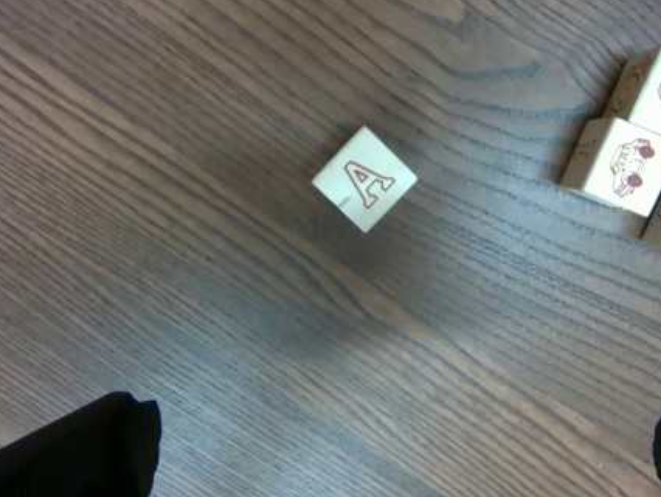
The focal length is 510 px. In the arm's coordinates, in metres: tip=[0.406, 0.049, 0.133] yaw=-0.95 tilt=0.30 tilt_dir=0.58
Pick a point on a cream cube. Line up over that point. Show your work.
Cream cube: at (363, 180)
Where the gripper would land: (382, 274)
Error right in the image ~ -0.008 m
Error up in the image ~ 0.044 m
Image right, in the arm's axes = (cos(yaw), sin(yaw)) = (cos(-0.95), sin(-0.95)) = (0.582, -0.813)
Image up, in the arm's axes = (-sin(yaw), cos(yaw)) = (0.813, 0.582)
Move = error right * image right + error up * image up = -0.008 * (0.582, -0.813) + 0.044 * (0.813, 0.582) = (0.031, 0.032) m
Target = tip + move = (0.406, 0.049) + (0.031, 0.032) = (0.437, 0.081) m
Distance to move = sqrt(0.031**2 + 0.032**2) = 0.045 m
Lined up before moving (within 0.02 m)? 0.045 >= 0.02, so no
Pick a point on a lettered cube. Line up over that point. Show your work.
Lettered cube: at (619, 168)
Where the gripper would land: (382, 274)
Error right in the image ~ 0.091 m
Error up in the image ~ 0.049 m
Image right, in the arm's axes = (cos(yaw), sin(yaw)) = (cos(-0.95), sin(-0.95)) = (0.582, -0.813)
Image up, in the arm's axes = (-sin(yaw), cos(yaw)) = (0.813, 0.582)
Move = error right * image right + error up * image up = 0.091 * (0.582, -0.813) + 0.049 * (0.813, 0.582) = (0.093, -0.045) m
Target = tip + move = (0.406, 0.049) + (0.093, -0.045) = (0.499, 0.004) m
Distance to move = sqrt(0.093**2 + (-0.045)**2) = 0.103 m
Lined up before moving (within 0.02 m)? 0.103 >= 0.02, so no
